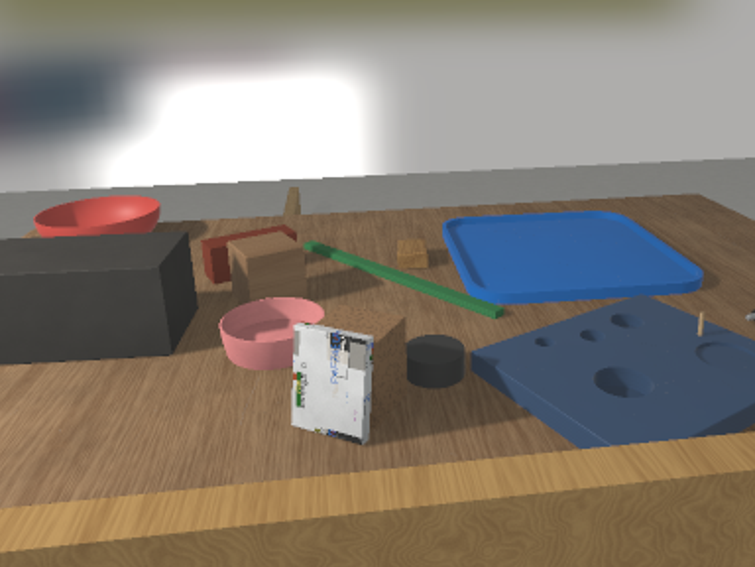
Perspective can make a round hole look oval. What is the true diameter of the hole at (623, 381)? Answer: 4 cm
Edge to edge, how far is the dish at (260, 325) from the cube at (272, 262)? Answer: 3 cm
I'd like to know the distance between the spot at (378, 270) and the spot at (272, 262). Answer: 13 cm
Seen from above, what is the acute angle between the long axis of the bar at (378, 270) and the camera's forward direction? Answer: 41°
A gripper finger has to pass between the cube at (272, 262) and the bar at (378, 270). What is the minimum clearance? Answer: 8 cm
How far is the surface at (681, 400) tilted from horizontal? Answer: 0°
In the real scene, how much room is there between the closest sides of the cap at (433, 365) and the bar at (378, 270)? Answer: 9 cm
